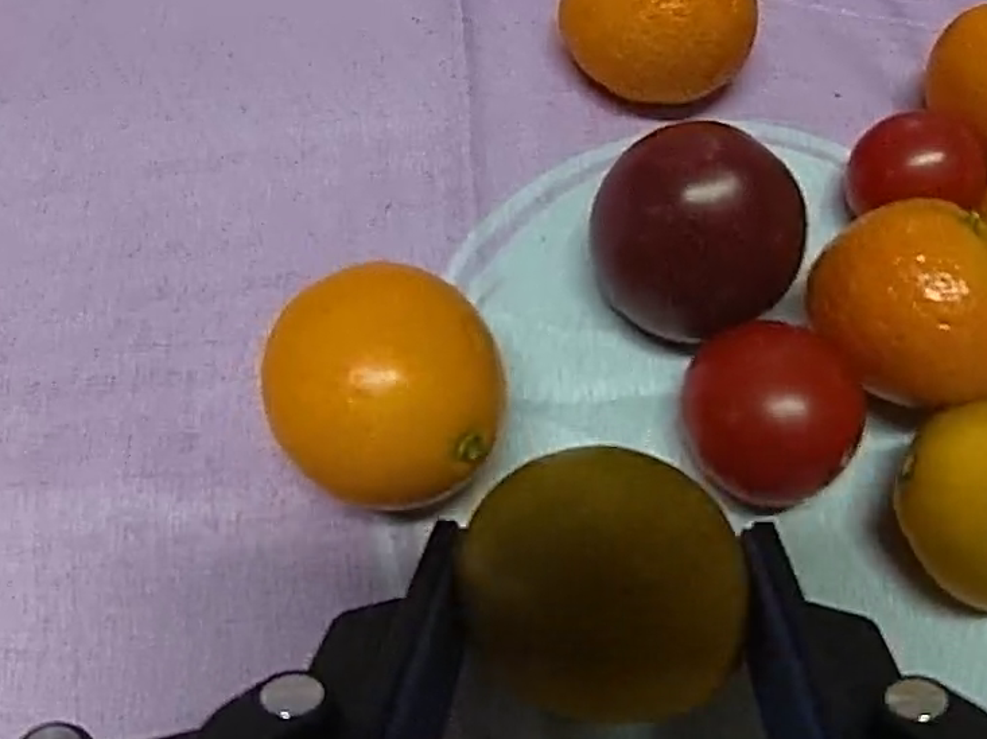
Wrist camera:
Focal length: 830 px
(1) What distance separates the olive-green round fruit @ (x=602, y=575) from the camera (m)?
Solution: 0.096 metres
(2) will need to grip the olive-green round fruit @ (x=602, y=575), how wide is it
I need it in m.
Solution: 0.036 metres
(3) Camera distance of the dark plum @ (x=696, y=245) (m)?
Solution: 0.132 metres
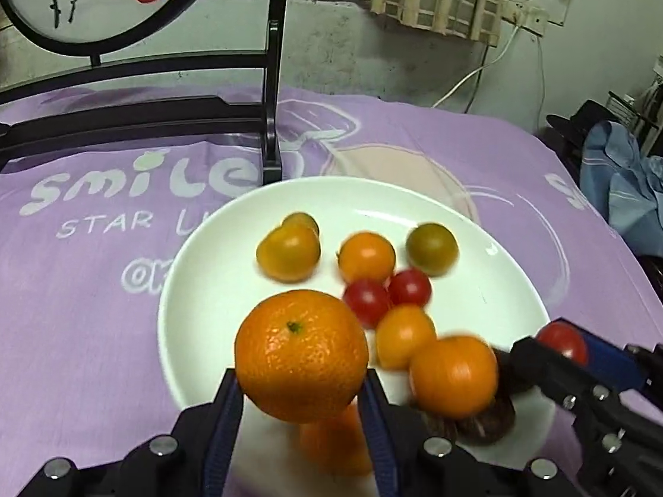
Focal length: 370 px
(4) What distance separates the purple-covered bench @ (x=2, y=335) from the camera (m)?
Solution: 0.191 metres
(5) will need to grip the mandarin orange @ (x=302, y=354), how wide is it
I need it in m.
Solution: 0.042 metres
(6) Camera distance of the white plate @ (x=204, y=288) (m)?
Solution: 0.222 metres
